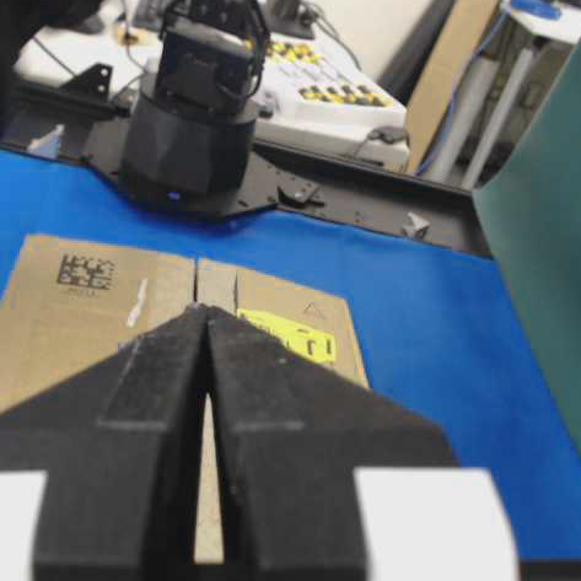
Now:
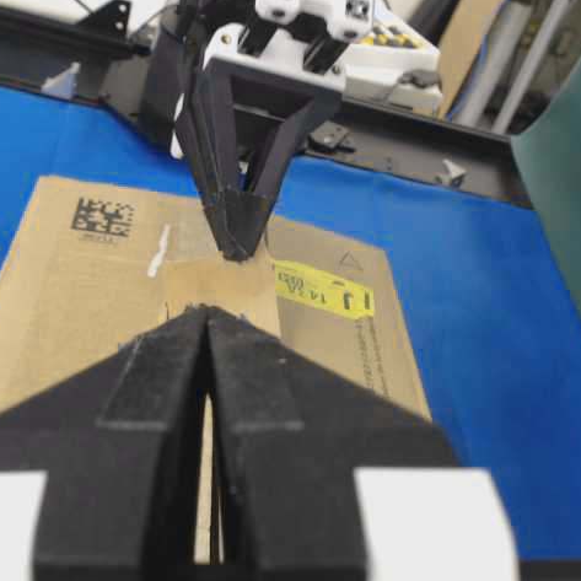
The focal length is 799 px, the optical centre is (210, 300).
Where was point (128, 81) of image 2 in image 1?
[109, 141]
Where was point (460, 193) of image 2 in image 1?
[423, 244]
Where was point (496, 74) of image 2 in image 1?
[466, 128]
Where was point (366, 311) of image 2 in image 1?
[328, 356]
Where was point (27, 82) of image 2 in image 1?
[14, 143]
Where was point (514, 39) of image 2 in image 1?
[482, 95]
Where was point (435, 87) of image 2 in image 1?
[403, 143]
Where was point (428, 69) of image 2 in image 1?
[396, 126]
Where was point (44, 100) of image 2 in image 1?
[30, 159]
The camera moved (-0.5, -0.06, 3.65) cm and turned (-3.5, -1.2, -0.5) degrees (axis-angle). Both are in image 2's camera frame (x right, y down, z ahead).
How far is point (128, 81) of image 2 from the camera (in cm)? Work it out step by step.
Same point in image 1: (109, 141)
Lens distortion: small
With the camera's turn undone = (109, 141) rotated by (3.5, 1.2, 0.5) degrees = (126, 89)
Parallax in y = 89 - 81 = 8 px, too small to triangulate
Depth ≈ 78.1 cm
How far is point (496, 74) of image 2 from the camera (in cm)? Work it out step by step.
Same point in image 1: (466, 128)
Lens distortion: small
With the camera's turn undone = (466, 128) rotated by (3.5, 1.2, 0.5) degrees = (490, 77)
Parallax in x = 490 - 496 = -6 px, too small to triangulate
Depth ≈ 282.1 cm
